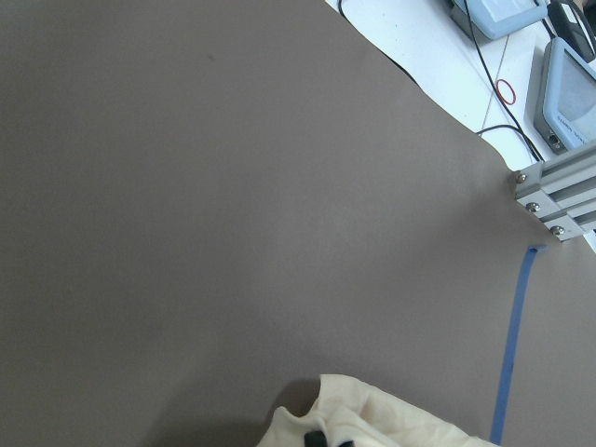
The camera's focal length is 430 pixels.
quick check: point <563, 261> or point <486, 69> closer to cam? point <563, 261>
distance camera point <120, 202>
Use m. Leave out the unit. 0.208
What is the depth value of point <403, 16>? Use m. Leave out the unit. 0.565
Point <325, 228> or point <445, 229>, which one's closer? point <325, 228>
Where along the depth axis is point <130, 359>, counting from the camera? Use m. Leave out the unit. 0.188
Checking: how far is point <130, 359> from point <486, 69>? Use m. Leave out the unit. 0.615
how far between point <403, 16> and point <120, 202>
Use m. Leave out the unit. 0.496
